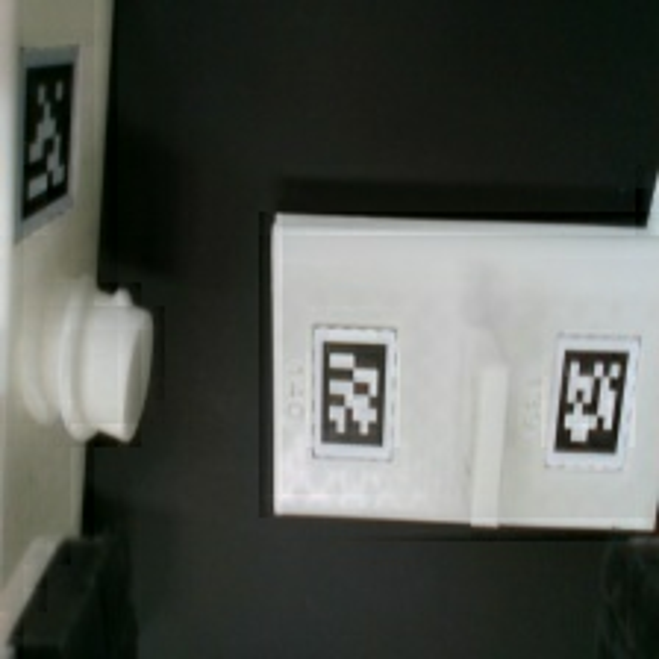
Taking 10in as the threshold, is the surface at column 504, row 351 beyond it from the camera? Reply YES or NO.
NO

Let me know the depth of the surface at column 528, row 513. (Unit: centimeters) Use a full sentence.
Measured from the camera, the surface at column 528, row 513 is 15.5cm away.

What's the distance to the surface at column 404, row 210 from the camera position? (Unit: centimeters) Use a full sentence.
Measured from the camera, the surface at column 404, row 210 is 14.8cm away.

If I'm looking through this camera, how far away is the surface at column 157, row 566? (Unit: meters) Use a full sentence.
The surface at column 157, row 566 lies at roughly 0.171m from the camera.

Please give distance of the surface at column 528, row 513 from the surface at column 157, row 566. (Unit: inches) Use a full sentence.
The surface at column 528, row 513 and the surface at column 157, row 566 are 5.1in apart.

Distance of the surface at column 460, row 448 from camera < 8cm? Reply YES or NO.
NO

